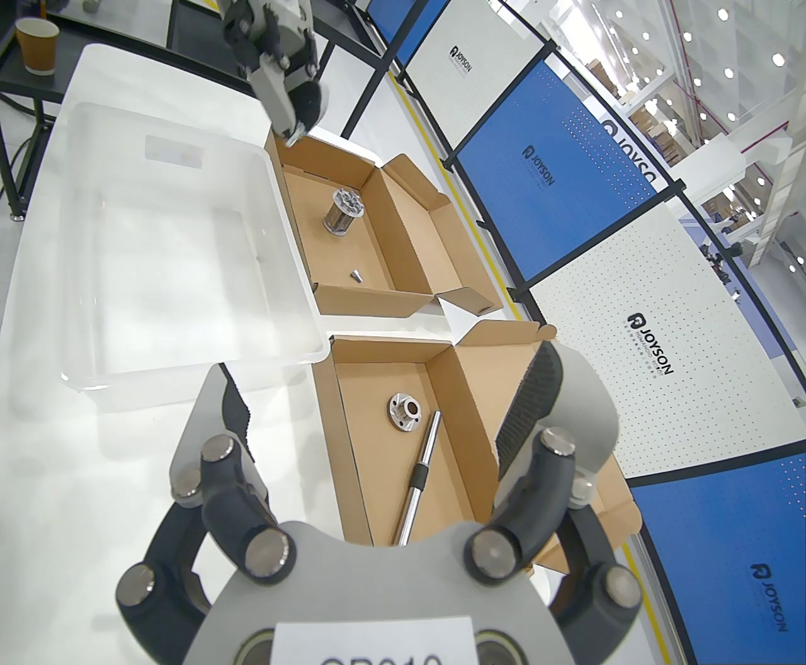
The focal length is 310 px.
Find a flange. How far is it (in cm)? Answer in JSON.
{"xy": [405, 412], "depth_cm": 41.4}
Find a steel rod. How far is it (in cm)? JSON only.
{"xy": [422, 472], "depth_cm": 37.5}
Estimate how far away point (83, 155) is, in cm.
31.0
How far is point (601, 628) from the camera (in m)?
0.054
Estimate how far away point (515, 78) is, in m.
2.079
